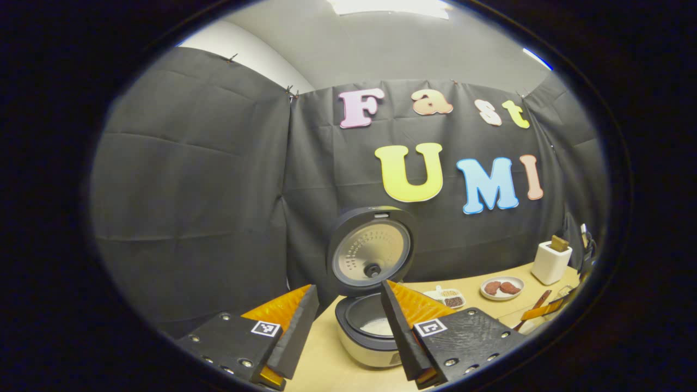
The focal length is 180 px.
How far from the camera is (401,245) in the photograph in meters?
0.42

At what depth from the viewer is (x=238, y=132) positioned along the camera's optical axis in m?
0.71

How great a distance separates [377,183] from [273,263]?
721mm

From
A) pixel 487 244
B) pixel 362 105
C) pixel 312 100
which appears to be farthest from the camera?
pixel 312 100

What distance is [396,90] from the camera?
3.053 ft

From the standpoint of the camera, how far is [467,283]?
0.55 metres

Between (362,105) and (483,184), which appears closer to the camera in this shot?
(483,184)

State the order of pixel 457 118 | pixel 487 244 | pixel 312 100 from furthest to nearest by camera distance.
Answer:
pixel 312 100 > pixel 457 118 > pixel 487 244

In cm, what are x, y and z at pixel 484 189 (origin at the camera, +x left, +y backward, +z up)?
(-71.7, -71.1, 5.2)

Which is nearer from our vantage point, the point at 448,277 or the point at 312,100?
the point at 448,277

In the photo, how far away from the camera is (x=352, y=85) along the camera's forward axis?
1.03m

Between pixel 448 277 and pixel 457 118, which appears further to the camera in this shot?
pixel 457 118

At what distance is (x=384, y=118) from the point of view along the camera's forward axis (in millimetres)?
915

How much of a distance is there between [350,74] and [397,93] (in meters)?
2.15

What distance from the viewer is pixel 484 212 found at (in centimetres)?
70.2

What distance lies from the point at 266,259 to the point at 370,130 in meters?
0.97

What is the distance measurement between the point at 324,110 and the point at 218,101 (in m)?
0.69

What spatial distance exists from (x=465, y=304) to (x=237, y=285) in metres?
0.93

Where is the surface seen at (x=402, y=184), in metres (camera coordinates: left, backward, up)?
(-0.264, -0.821, 0.079)

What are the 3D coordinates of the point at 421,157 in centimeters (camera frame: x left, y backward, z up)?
(-37.8, -82.4, 24.1)

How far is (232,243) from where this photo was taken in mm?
613

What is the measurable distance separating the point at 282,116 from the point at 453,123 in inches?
43.91

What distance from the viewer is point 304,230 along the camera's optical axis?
921mm
